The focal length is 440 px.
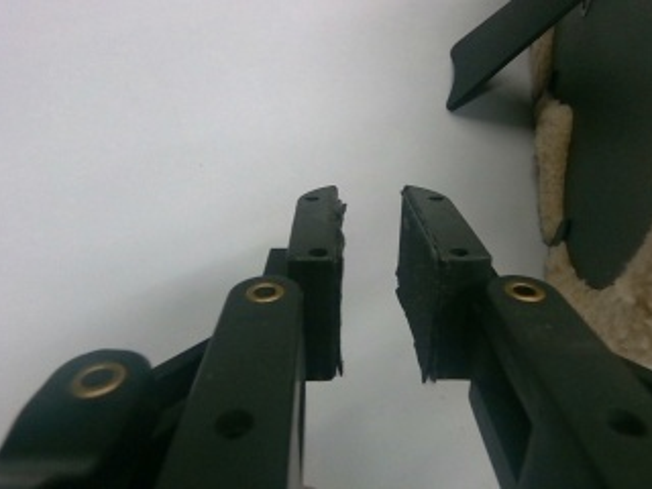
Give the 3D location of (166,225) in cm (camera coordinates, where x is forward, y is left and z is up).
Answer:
(16.1, 5.7, 0.7)

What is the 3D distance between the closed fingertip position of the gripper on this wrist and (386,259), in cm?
6.7

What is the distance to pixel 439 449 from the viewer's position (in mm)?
141

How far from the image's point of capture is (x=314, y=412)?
5.48 inches

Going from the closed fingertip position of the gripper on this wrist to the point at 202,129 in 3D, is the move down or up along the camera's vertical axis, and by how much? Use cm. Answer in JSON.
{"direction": "up", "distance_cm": 4.3}

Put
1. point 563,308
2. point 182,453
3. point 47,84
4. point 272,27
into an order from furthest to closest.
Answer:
point 272,27
point 47,84
point 563,308
point 182,453

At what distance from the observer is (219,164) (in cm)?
17.9

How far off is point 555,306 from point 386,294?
94 mm

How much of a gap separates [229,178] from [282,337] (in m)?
0.119

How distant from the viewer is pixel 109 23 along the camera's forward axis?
0.204 m

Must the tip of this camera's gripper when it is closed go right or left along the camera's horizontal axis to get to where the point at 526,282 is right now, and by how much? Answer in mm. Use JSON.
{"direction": "right", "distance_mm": 28}

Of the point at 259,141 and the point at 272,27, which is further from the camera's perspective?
the point at 272,27

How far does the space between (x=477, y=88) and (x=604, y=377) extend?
0.187 m

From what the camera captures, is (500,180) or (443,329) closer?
(443,329)

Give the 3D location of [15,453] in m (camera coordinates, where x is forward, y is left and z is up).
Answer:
(0.051, 0.035, -0.024)

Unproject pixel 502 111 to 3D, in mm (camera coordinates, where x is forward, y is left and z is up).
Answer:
(230, -94, 71)

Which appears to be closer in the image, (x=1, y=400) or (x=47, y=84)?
(x=1, y=400)

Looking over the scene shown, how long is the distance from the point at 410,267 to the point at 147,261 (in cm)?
9.5

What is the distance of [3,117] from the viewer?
0.555 ft

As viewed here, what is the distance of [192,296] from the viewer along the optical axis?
0.150m

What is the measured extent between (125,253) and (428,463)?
122mm

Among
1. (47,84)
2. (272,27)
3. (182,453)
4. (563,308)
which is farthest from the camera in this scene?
(272,27)

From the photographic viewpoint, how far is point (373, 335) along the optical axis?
156 millimetres

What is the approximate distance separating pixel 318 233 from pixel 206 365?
4.1 cm

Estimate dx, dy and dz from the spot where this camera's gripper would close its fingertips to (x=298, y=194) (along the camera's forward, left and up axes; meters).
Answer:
(0.072, 0.020, 0.016)

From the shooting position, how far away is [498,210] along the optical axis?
0.642 feet

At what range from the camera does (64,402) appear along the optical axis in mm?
58
